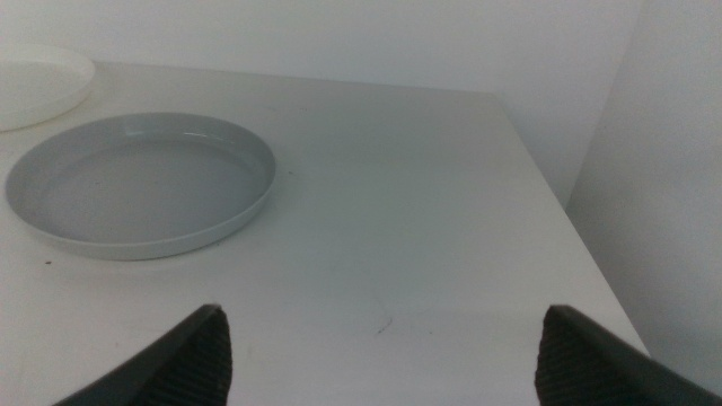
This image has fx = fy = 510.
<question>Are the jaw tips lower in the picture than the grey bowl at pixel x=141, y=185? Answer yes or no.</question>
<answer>Yes.</answer>
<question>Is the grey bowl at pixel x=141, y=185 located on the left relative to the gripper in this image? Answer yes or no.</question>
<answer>yes</answer>
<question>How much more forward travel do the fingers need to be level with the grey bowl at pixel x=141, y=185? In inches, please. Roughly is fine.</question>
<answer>11 inches forward.</answer>
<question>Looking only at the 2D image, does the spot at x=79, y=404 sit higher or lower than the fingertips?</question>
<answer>Lower.</answer>
